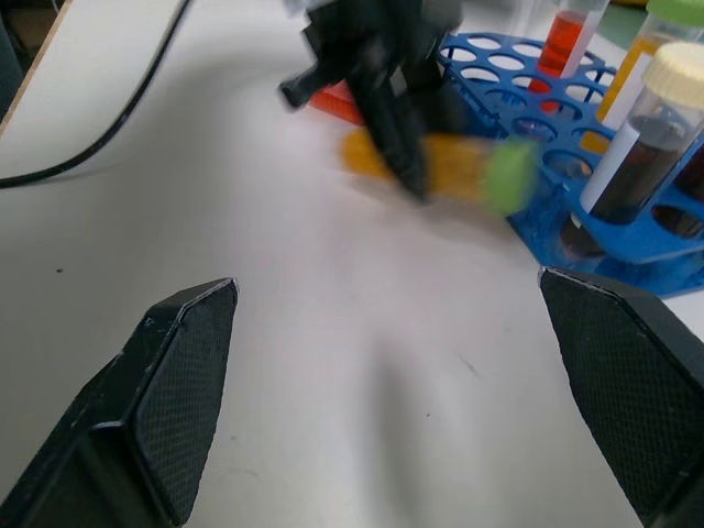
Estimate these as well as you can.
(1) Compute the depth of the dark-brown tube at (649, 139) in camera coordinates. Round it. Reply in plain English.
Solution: From the viewpoint of this photo, the dark-brown tube at (649, 139) is 18cm away.
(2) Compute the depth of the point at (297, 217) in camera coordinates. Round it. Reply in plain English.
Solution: From the viewpoint of this photo, the point at (297, 217) is 25cm away.
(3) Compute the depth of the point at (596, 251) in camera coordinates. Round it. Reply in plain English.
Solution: From the viewpoint of this photo, the point at (596, 251) is 22cm away.
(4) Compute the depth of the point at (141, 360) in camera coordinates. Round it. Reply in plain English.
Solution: From the viewpoint of this photo, the point at (141, 360) is 6cm away.
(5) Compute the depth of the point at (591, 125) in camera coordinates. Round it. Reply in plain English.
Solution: From the viewpoint of this photo, the point at (591, 125) is 27cm away.
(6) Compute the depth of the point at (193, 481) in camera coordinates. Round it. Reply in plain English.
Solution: From the viewpoint of this photo, the point at (193, 481) is 7cm away.
